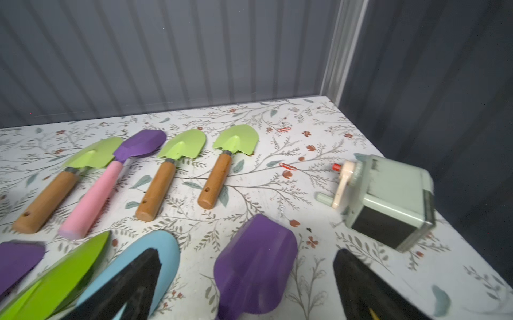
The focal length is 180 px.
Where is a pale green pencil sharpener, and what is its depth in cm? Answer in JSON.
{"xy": [389, 211], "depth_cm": 16.7}
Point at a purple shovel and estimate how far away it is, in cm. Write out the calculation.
Position in the image: (255, 260)
Endpoints: (216, 259), (286, 283)
Apparent size = √((286 - 216)² + (283 - 259)²) = 74 px
Actual size ≈ 6.7 cm
Depth = focal length · actual size / apparent size = 180 · 6.7 / 74 = 16.3 cm
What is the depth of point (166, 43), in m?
0.37
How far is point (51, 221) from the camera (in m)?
0.23
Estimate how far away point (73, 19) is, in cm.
33.2
